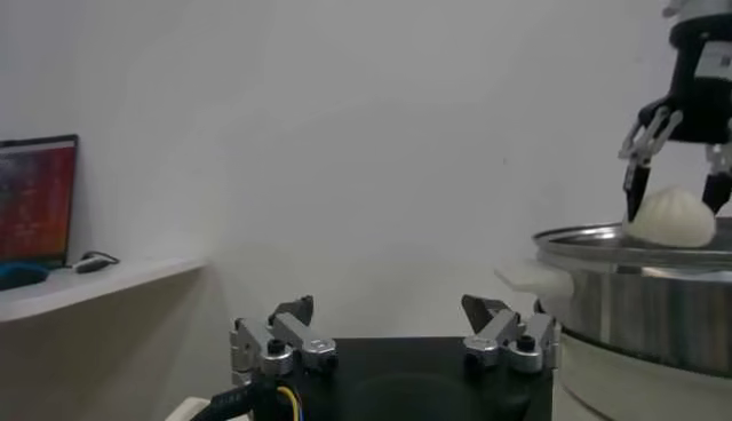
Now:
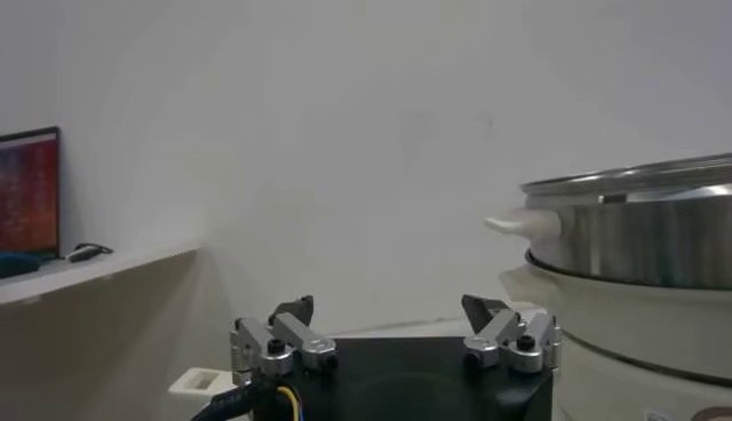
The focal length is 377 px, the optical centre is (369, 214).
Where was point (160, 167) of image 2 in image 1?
[173, 181]
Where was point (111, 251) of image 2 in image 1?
[118, 261]
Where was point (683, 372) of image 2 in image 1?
out of view
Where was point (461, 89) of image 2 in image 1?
[476, 124]
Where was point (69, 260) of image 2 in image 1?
[75, 270]
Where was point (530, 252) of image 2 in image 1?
[539, 303]
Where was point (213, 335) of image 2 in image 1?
[212, 351]
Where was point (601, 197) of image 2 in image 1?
[615, 266]
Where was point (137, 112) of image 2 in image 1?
[154, 125]
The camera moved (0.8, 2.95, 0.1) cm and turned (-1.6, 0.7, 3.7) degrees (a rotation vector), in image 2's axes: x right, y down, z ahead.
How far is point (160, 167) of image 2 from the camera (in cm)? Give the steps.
Match in image 1: (173, 181)
Lens distortion: small
Corrected for the turn = (173, 181) rotated by (1.6, -0.7, -3.7) degrees = (165, 183)
Shift in y = 183 - 167 = 16 px
Pixels from centre = 183 - 214 = -31 px
Depth = (focal length × move down - pixels from centre × move ahead) / shift = (377 × 2.95 - (-31) × 0.1) / 16 = (1112.15 - (-3.1)) / 16 = 1115.25 / 16 = 69.7 cm
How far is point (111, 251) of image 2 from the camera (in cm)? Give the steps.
Match in image 1: (118, 261)
Lens distortion: small
Corrected for the turn = (118, 261) rotated by (1.6, -0.7, -3.7) degrees = (115, 267)
Shift in y = 267 - 251 = 16 px
Pixels from centre = 267 - 214 = 53 px
Depth = (focal length × move down - pixels from centre × move ahead) / shift = (377 × 2.95 - 53 × 0.1) / 16 = (1112.15 - 5.3) / 16 = 1106.85 / 16 = 69.2 cm
